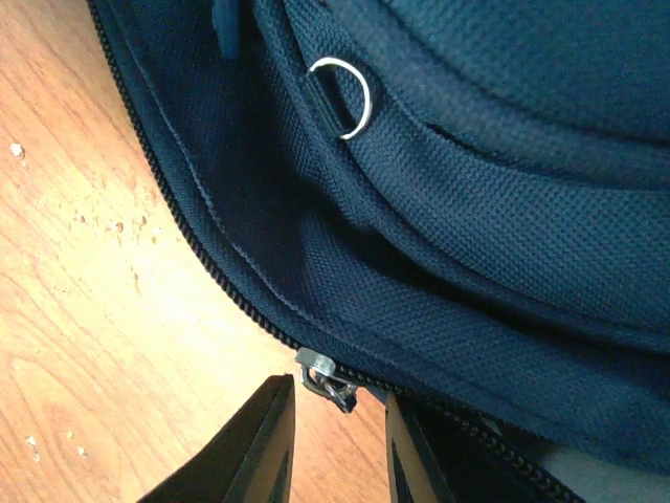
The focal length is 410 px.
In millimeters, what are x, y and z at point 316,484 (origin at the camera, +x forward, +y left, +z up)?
(132, 6, -76)

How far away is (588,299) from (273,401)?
58 millimetres

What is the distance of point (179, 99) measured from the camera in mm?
76

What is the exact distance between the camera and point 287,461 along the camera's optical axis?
0.265 feet

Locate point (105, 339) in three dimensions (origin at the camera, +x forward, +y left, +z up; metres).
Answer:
(0.137, 0.078, -0.030)

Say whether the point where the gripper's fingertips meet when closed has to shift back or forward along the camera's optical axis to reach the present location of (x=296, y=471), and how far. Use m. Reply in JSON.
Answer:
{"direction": "forward", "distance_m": 0.037}

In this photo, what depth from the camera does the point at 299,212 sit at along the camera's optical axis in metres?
0.084

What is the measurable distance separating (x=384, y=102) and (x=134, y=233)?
0.101 metres

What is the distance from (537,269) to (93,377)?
143 millimetres

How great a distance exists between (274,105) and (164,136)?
23 mm

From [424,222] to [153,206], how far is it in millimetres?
95

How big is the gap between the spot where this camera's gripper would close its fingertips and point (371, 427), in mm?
39

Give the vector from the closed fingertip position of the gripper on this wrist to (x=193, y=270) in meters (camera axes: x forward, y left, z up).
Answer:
(0.034, 0.046, 0.027)

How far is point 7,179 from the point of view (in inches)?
5.33

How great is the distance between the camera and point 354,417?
5.02 inches

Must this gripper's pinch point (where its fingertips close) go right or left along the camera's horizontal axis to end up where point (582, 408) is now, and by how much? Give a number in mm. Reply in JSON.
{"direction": "right", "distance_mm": 40}

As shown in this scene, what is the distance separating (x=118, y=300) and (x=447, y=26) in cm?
13.0

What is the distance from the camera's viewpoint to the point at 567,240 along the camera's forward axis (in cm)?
6.1

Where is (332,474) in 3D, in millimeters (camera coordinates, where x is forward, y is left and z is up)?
(131, 1, -72)

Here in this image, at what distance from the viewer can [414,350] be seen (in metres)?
0.068

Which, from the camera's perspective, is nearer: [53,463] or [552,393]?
[552,393]

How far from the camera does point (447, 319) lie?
6.9cm

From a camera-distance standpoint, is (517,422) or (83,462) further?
(83,462)

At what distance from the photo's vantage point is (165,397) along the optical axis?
0.448 ft
